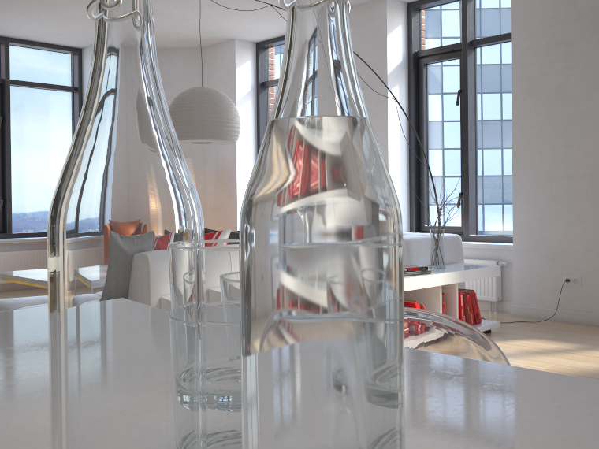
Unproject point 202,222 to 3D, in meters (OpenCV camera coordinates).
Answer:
(-0.04, 0.00, 0.29)

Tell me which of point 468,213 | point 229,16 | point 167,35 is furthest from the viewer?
point 167,35

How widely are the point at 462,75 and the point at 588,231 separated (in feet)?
6.51

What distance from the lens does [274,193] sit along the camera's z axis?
0.26 meters

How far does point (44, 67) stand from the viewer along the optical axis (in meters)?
8.61

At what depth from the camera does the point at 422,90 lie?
7.09 meters

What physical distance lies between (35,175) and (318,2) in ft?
29.3

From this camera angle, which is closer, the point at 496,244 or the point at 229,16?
the point at 496,244

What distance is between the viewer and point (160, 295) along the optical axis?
269 millimetres

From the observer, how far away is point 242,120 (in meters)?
8.56

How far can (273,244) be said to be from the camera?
10.0 inches

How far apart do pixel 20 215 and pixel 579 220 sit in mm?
6281

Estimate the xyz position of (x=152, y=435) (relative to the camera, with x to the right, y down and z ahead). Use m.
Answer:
(-0.06, 0.08, 0.27)

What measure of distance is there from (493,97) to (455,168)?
2.55 ft

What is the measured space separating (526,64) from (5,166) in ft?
19.4

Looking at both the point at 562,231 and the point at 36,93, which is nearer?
the point at 562,231

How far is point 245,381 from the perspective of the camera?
0.27 metres

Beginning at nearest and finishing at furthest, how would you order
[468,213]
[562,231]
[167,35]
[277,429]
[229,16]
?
[277,429] → [562,231] → [468,213] → [229,16] → [167,35]

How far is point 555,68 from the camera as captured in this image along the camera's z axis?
5.70 meters

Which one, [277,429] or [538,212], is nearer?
[277,429]

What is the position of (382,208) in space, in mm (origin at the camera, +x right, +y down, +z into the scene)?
(30, -6, 258)

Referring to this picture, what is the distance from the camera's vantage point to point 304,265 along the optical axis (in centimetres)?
25

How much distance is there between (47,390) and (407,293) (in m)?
4.61
